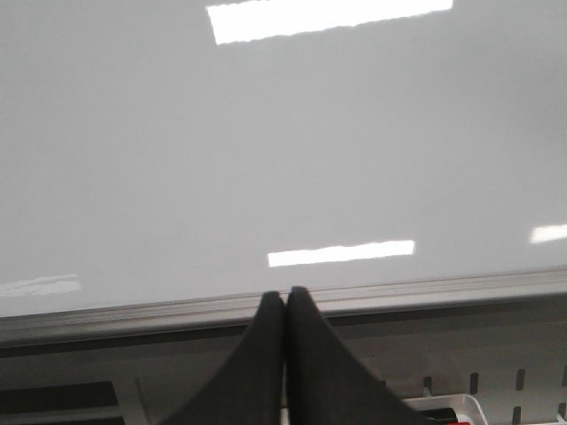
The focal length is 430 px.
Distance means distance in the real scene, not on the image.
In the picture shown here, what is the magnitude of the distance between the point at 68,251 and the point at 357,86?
25.1 centimetres

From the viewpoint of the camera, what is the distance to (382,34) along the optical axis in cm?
33.6

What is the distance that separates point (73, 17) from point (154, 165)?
146 mm

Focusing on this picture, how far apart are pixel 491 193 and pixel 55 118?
0.338 metres

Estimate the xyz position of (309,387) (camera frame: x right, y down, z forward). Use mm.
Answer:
(4, 30, 71)

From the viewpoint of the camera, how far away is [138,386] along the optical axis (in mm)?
371

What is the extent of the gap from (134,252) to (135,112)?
4.35 inches

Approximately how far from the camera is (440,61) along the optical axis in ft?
1.083

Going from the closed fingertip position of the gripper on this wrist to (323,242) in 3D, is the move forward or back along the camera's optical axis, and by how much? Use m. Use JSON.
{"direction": "forward", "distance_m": 0.200}

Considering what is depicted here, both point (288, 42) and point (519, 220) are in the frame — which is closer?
point (519, 220)

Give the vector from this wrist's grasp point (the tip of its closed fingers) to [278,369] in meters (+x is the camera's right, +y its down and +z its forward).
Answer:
(-0.002, -0.002, -0.040)

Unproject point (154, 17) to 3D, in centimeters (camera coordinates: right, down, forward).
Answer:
(-10.7, -15.0, 35.3)

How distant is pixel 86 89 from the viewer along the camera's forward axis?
0.349 meters

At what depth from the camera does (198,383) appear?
0.373 metres

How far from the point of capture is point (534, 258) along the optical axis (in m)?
0.306

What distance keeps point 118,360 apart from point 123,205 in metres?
0.122

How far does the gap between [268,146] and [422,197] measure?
0.120 metres

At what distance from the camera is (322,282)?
31.2 centimetres

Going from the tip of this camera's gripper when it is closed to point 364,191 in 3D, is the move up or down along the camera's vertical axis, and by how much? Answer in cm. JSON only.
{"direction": "up", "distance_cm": 4.0}

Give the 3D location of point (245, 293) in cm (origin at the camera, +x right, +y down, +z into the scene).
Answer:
(-3.0, 6.5, 31.4)

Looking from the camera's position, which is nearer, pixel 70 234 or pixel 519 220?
pixel 519 220

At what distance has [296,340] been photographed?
3.46 inches

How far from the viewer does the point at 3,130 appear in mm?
351

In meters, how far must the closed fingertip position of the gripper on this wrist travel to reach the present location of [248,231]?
0.206
